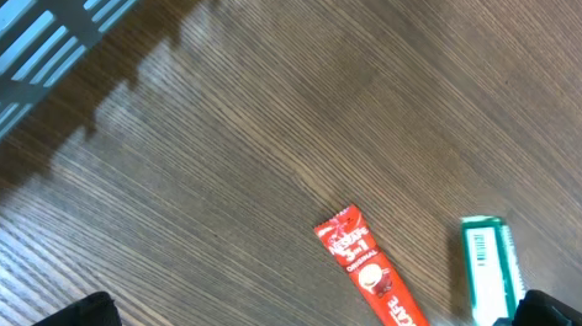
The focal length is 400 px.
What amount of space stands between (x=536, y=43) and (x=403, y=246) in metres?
0.206

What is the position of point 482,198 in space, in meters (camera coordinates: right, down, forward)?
(0.157, 0.029, 0.315)

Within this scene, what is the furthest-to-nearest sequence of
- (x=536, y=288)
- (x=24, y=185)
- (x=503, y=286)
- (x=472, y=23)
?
(x=536, y=288) → (x=472, y=23) → (x=503, y=286) → (x=24, y=185)

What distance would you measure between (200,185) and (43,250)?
0.097 metres

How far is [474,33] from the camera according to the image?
0.308 m

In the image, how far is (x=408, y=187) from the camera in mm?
299

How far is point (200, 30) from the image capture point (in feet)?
0.859

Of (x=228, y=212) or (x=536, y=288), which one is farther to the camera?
(x=536, y=288)

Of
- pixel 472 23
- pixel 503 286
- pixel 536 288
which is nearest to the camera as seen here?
pixel 503 286

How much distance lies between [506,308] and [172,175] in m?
0.257

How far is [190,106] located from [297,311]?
0.522 feet

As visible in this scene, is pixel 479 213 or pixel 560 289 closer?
pixel 479 213

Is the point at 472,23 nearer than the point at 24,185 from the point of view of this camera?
No

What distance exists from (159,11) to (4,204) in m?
0.145

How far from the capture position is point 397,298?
29.3cm

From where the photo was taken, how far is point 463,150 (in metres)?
0.309

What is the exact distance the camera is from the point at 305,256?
282 mm

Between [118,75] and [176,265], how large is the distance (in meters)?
0.123

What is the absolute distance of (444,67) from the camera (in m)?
0.303

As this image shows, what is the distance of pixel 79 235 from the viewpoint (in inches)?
9.81

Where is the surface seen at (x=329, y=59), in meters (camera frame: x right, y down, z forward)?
(0.028, -0.073, 0.282)

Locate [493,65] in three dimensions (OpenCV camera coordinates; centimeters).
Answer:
(16.4, -7.9, 31.4)

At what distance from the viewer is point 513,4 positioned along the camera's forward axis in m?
0.316
